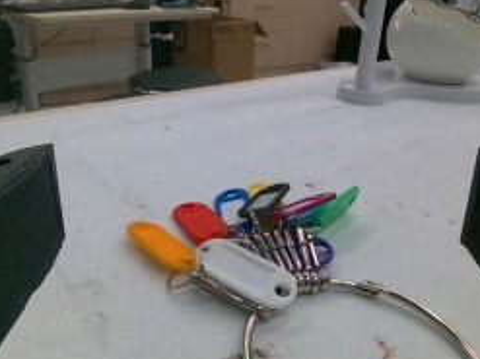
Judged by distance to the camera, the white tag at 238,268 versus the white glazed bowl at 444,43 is closer.
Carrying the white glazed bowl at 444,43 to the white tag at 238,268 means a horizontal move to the left in the frame.
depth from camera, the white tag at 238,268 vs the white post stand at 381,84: closer
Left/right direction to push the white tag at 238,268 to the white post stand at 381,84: right.
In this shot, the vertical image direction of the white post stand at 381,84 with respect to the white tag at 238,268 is up.
